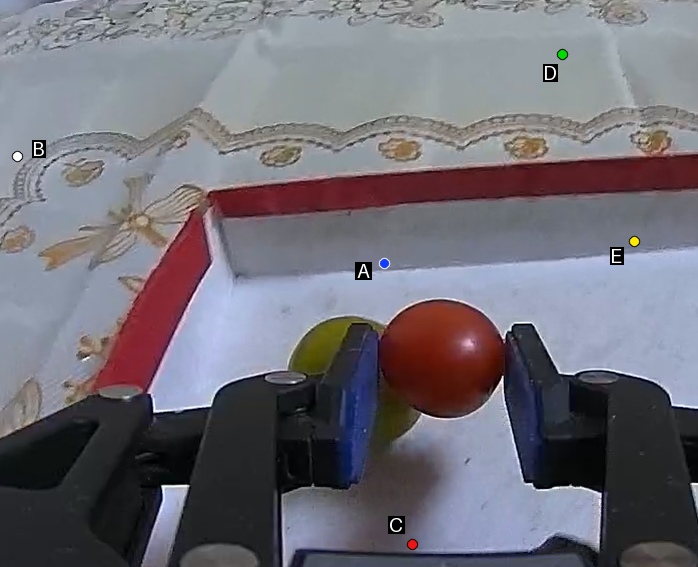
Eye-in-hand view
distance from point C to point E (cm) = 12.6
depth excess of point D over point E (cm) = 13.4
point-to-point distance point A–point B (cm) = 22.3
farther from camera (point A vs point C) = point A
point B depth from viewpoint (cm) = 36.0
